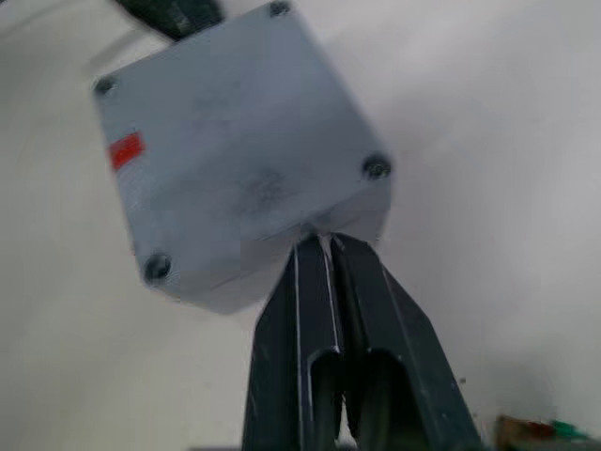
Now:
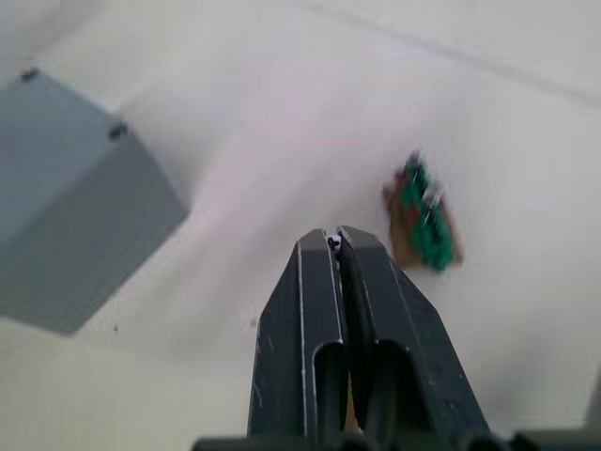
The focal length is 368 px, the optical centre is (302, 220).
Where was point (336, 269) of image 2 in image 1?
on the gripper
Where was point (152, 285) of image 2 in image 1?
hidden
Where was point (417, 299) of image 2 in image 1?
on the gripper
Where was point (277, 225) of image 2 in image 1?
[505, 266]
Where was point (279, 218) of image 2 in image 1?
[509, 258]
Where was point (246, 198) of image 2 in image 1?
[468, 220]
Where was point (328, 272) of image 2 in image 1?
on the gripper
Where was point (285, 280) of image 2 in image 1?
on the gripper
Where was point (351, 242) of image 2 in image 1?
on the gripper
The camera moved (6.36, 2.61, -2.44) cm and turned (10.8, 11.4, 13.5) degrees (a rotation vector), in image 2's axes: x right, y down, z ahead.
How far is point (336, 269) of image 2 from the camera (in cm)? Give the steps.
Match in image 1: it moves with the camera, so can't triangulate
Depth ≈ 7.6 cm
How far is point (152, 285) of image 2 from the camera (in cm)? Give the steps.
Match in image 1: hidden, so can't triangulate
Depth ≈ 15.8 cm
